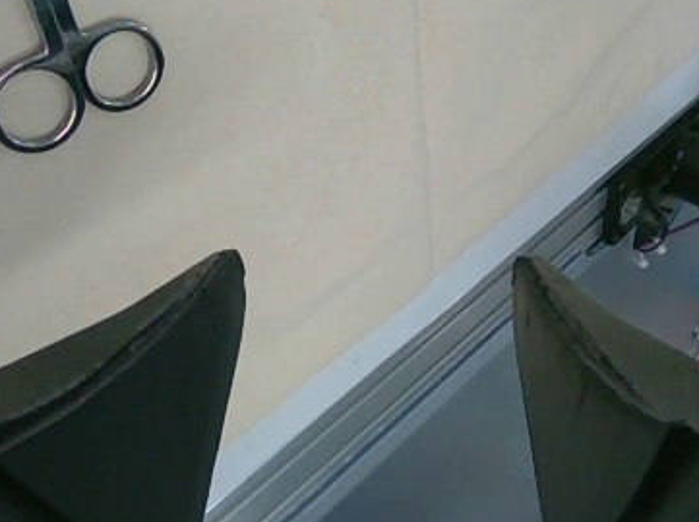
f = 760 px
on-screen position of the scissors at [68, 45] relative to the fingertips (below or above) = above
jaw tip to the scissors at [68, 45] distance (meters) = 0.118
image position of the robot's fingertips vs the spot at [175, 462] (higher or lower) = higher
